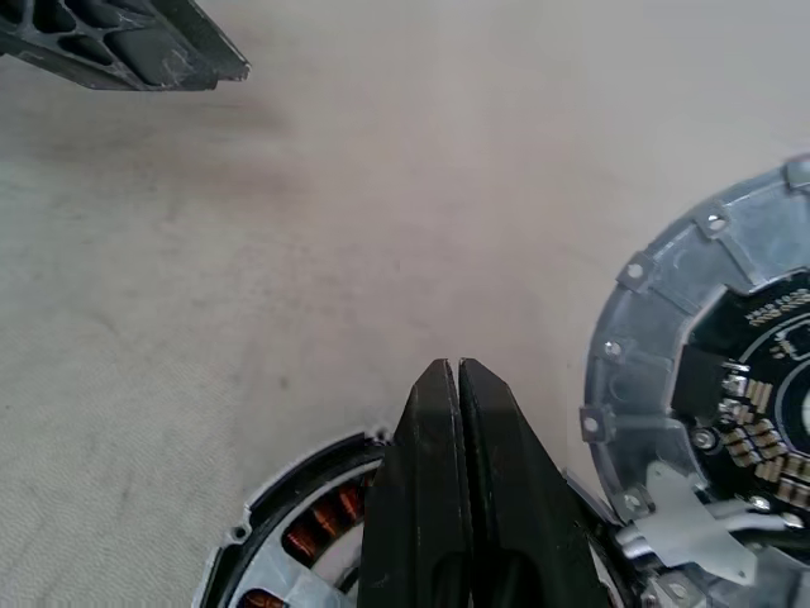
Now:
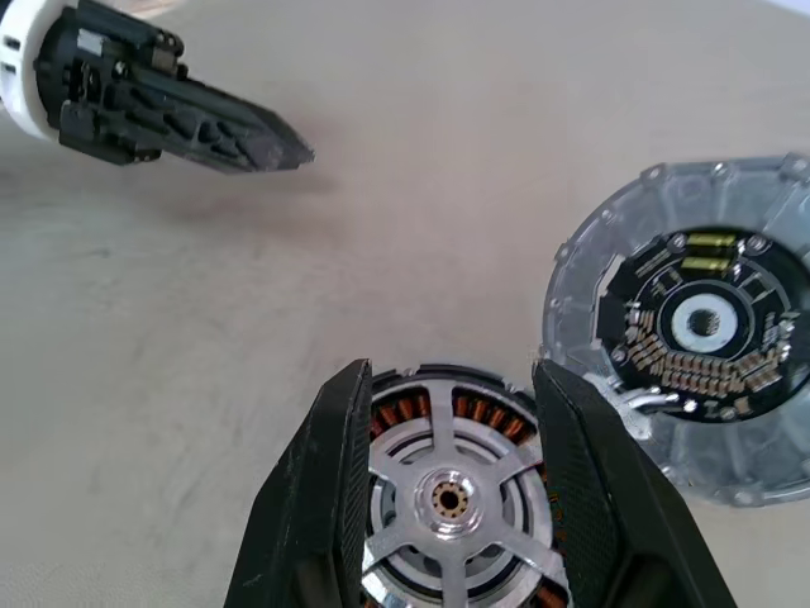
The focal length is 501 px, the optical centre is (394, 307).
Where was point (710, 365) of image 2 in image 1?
out of view
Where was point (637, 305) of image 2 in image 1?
[743, 369]
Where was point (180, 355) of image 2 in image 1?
[43, 370]
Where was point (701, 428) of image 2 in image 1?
out of view
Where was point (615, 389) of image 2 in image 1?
[698, 493]
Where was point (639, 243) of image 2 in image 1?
[766, 276]
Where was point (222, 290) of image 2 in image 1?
[114, 271]
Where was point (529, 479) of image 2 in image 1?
out of view
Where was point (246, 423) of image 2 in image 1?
[136, 483]
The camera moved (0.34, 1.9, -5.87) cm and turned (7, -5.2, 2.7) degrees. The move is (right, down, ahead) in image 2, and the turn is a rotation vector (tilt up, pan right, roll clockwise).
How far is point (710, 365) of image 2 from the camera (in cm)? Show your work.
Same point in image 1: out of view, so can't triangulate
Estimated depth ≈ 12.8 cm
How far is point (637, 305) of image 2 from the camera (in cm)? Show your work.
Same point in image 1: (743, 369)
Lens distortion: small
With the camera's turn undone = (743, 369) rotated by (-7, 5.2, -2.7) degrees = (829, 420)
Parallax in x = 829 - 637 = 192 px
Pixels from centre = 829 - 394 = 435 px
Depth = (focal length × move right - pixels from centre × move ahead) / parallax = (501 × 0.34 - 435 × (-5.87)) / 192 = (170.34 - (-2553.45)) / 192 = 2723.79 / 192 = 14.2 cm
